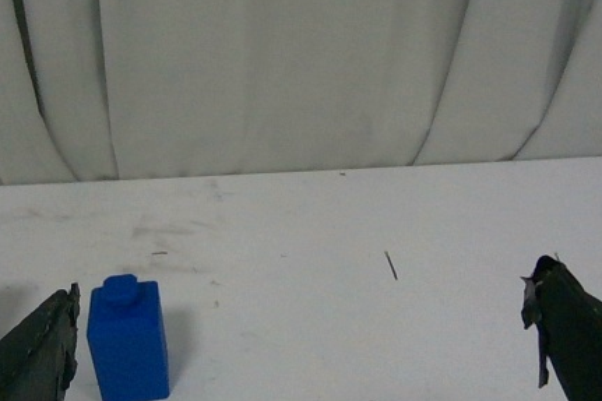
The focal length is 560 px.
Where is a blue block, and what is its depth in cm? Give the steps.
Position in the image: (125, 330)
Endpoints: (88, 344), (164, 334)
Size in the image = sqrt((164 - 88)^2 + (344 - 334)^2) = 77 px
True size: about 4.7 cm
Depth = focal length * true size / size in the image = 560 * 4.7 / 77 = 34.2 cm
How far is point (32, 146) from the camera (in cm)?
58.4
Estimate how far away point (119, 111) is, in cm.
56.5
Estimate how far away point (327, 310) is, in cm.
45.2
